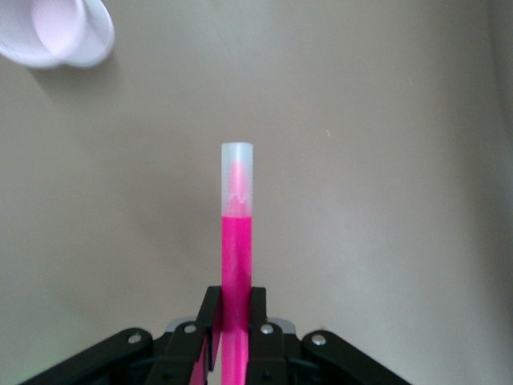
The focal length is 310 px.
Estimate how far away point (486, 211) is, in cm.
51.4
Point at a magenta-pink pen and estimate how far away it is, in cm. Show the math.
Position in the image: (236, 154)
Edge pixels: (222, 263), (251, 263)
Span in pixels = 251 - 222 = 29 px
Actual span: about 1.4 cm
Distance from the camera = focal length * actual span / span in pixels = 310 * 1.4 / 29 = 15.0 cm
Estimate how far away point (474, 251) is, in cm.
53.9
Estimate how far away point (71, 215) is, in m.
0.413
